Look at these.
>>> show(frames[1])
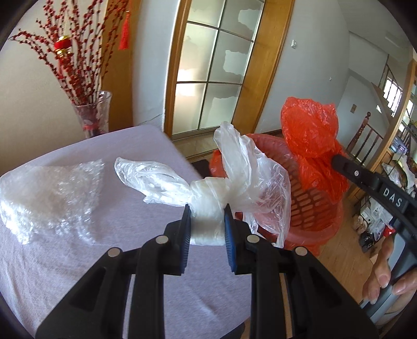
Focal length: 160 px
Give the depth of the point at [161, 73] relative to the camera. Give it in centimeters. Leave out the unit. 72.3
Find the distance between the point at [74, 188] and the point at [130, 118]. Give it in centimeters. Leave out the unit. 70.3
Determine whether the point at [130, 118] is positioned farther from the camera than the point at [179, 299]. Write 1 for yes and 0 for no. 1
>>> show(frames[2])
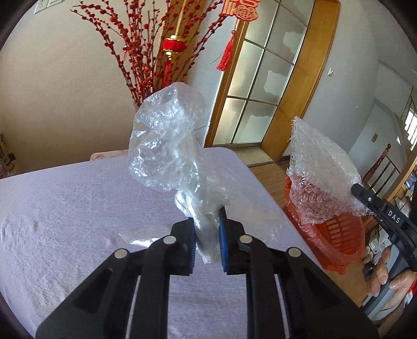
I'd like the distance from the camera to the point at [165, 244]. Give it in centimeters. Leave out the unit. 7.4
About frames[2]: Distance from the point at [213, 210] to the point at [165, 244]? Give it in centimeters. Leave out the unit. 4.5
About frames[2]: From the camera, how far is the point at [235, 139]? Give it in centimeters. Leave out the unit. 164.4
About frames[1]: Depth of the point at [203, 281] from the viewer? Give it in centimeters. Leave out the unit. 14.0
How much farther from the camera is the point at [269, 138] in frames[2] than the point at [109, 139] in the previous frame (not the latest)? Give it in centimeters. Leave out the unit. 143.8
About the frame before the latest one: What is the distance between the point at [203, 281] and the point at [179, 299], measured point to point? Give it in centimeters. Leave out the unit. 3.3
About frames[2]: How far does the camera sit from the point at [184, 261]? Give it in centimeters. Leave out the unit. 6.7
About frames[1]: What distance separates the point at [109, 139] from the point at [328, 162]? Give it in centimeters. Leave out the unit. 36.8
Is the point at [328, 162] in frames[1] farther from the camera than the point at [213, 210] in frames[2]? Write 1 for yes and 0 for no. 1
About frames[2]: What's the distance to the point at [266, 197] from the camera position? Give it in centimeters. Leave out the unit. 29.5
